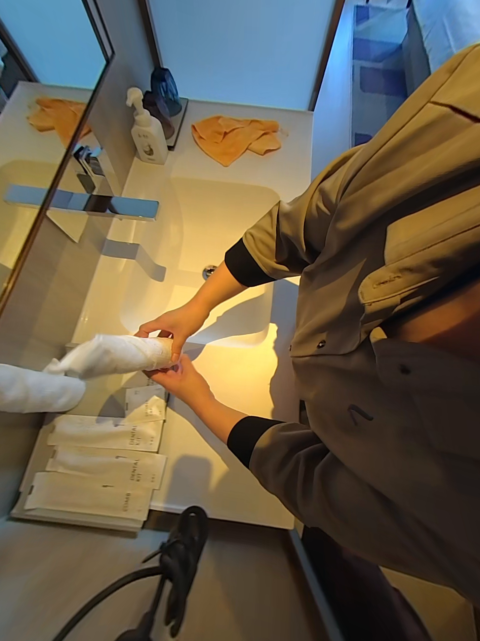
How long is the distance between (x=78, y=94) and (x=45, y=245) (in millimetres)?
727

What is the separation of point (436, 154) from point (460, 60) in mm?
59

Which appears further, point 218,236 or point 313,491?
point 218,236

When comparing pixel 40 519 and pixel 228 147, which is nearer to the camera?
pixel 40 519

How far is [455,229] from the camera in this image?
0.15 metres

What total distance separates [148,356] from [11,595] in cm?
33.4

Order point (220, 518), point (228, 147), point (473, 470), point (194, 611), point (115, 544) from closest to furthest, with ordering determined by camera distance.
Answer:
point (473, 470) < point (194, 611) < point (115, 544) < point (220, 518) < point (228, 147)

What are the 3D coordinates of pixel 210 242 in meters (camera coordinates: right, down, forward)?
(-0.094, -0.250, 0.751)

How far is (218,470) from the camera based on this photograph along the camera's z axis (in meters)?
0.49

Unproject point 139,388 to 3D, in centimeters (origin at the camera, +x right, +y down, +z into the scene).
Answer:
(-22.0, 14.7, 50.7)

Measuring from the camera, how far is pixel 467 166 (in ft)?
0.50

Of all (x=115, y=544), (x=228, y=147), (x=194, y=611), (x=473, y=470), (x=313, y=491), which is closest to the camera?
(x=473, y=470)

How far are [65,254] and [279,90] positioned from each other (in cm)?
125.6

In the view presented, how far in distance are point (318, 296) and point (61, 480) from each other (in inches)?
22.51

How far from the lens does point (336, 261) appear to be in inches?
11.61

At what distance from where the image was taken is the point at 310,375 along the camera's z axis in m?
0.32

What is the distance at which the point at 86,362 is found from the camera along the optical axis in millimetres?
264

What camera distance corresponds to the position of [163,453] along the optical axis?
0.48 meters

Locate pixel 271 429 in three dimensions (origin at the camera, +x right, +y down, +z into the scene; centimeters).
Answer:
(4.9, 16.9, 36.1)

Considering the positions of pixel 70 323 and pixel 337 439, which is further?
pixel 70 323

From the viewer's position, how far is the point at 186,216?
728 mm

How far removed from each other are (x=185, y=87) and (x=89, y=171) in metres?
0.82

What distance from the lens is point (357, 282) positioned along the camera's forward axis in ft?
0.81
